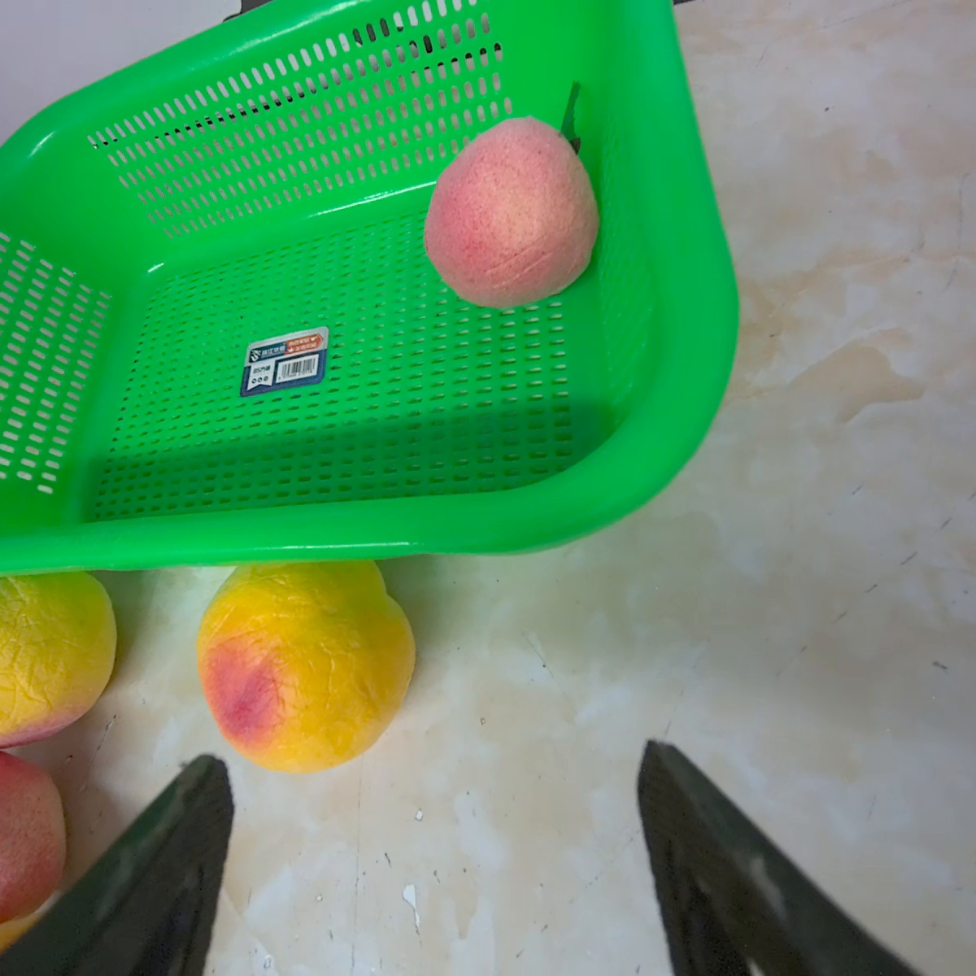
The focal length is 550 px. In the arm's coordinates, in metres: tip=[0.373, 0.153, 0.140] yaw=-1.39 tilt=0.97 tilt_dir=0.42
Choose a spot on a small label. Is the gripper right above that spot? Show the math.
Small label: at (285, 363)
Spot straight below the gripper: (548, 777)
Error right in the image ~ -0.134 m
Error up in the image ~ 0.197 m
Image right, in the arm's axes = (cos(yaw), sin(yaw)) = (cos(-1.39), sin(-1.39)) = (0.180, -0.984)
Image up, in the arm's axes = (-sin(yaw), cos(yaw)) = (0.984, 0.180)
Move = error right * image right + error up * image up = -0.134 * (0.180, -0.984) + 0.197 * (0.984, 0.180) = (0.170, 0.167) m
Goal = tip + move = (0.373, 0.153) + (0.170, 0.167) = (0.543, 0.320) m
Length of the move = sqrt(0.170**2 + 0.167**2) = 0.238 m
Lined up (within 0.02 m)? 0.238 >= 0.02, so no
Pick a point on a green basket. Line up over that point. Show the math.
Green basket: at (198, 211)
Spot straight below the gripper: (548, 777)
Error right in the image ~ -0.193 m
Error up in the image ~ 0.303 m
Image right, in the arm's axes = (cos(yaw), sin(yaw)) = (cos(-1.39), sin(-1.39)) = (0.180, -0.984)
Image up, in the arm's axes = (-sin(yaw), cos(yaw)) = (0.984, 0.180)
Move = error right * image right + error up * image up = -0.193 * (0.180, -0.984) + 0.303 * (0.984, 0.180) = (0.263, 0.244) m
Goal = tip + move = (0.373, 0.153) + (0.263, 0.244) = (0.636, 0.397) m
Length of the move = sqrt(0.263**2 + 0.244**2) = 0.359 m
Lined up before moving (within 0.02 m)? 0.359 >= 0.02, so no
